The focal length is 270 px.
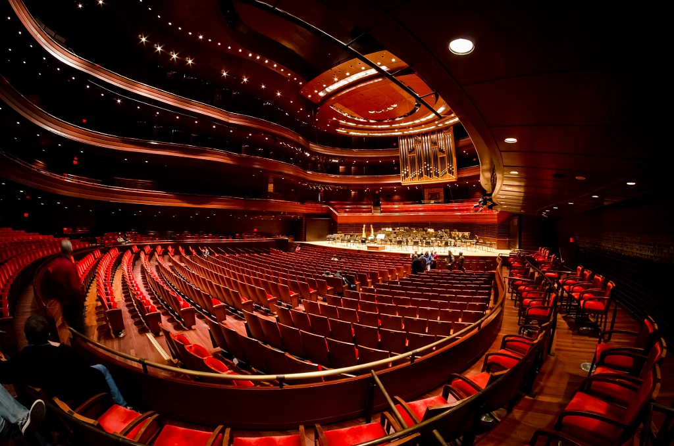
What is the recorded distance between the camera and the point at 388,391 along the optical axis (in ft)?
8.47

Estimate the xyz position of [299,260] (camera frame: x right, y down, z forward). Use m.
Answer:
(-1.61, 1.59, 11.65)

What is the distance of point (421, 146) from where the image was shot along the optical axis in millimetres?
21219

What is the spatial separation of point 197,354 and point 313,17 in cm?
1294

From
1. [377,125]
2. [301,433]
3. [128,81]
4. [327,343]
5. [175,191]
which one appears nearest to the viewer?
[301,433]

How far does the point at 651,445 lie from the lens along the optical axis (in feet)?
6.43

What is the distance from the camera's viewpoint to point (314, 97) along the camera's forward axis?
17438 mm

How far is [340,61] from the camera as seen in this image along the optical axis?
44.3 feet

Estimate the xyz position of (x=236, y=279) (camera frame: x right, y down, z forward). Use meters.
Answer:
(-2.51, 1.42, 6.83)

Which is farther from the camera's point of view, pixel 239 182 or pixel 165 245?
pixel 239 182

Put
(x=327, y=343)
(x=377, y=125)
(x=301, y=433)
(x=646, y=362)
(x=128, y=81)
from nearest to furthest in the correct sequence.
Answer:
(x=301, y=433) < (x=646, y=362) < (x=327, y=343) < (x=128, y=81) < (x=377, y=125)

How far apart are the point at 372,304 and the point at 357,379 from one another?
8.03 feet

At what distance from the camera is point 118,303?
5.58 meters

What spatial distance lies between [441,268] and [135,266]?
1231 cm

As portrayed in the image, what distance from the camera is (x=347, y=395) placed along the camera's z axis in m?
2.37

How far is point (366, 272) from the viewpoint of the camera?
8.00 m

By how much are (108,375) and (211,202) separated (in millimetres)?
14979

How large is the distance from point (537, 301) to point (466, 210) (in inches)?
567

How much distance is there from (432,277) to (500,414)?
17.4ft

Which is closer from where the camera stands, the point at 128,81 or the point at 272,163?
the point at 128,81

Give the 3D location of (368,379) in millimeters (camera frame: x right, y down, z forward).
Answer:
(281, 1374, 2400)

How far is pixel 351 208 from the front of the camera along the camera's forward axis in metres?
22.4

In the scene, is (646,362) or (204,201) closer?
(646,362)
